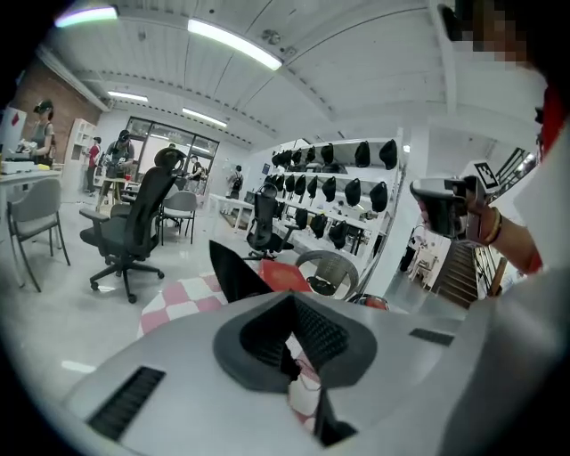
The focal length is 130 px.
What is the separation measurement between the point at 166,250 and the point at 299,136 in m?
3.447

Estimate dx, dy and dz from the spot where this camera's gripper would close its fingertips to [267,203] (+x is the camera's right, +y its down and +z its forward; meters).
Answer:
(-0.246, -0.315, 1.428)

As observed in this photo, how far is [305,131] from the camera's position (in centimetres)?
269.6

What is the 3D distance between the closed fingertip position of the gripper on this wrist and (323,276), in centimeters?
121.0

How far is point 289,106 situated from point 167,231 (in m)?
3.281

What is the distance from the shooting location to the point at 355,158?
1172mm

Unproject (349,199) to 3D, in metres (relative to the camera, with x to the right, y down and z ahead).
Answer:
(0.575, -0.243, 1.181)

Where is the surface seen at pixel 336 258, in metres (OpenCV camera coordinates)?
(0.452, 0.310, 1.200)

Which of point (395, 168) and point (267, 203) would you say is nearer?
point (395, 168)

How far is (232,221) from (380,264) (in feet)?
11.942

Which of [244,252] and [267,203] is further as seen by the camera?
[244,252]

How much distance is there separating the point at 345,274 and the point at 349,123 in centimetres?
241.6

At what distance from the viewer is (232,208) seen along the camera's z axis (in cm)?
446.2

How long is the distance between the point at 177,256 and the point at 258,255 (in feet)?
3.711

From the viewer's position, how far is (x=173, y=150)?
0.635 meters

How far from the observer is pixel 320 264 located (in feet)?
4.107

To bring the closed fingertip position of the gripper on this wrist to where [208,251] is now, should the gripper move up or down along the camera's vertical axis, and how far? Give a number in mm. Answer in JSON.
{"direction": "down", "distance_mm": 331}

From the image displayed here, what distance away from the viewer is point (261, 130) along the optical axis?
322.8cm

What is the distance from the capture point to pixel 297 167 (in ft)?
6.878

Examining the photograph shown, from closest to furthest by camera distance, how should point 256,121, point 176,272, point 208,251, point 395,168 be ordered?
point 395,168 → point 176,272 → point 208,251 → point 256,121

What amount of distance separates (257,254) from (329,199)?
4.457ft

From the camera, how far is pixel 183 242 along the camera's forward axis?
1742mm

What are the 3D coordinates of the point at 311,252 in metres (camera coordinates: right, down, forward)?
(0.221, 0.255, 1.253)

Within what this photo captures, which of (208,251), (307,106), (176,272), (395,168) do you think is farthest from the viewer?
(307,106)

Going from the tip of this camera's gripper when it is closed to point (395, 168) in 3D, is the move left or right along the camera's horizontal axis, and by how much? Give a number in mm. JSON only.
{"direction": "right", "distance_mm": 919}

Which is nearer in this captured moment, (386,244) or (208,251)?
(386,244)

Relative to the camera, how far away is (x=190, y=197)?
1.515 m
